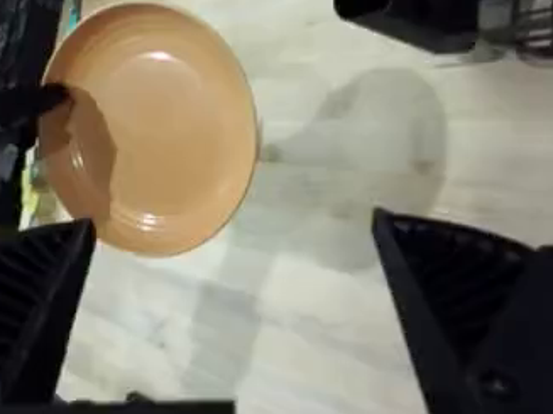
Measured from the camera, the spot at x=205, y=163 is 42.1 cm away.
The spot at x=224, y=360 sits 64.6 cm from the camera.
In the real scene, the spot at x=528, y=157 and the spot at x=205, y=163 are separated by 22.9 cm, point to point.
Looking through the camera, the spot at x=477, y=80 is about 48.8 cm away.
Looking through the camera, the spot at x=129, y=24 is about 41.2 cm away.
Looking at the spot at x=9, y=43 and the spot at x=528, y=157, the camera sits closer to the spot at x=528, y=157.
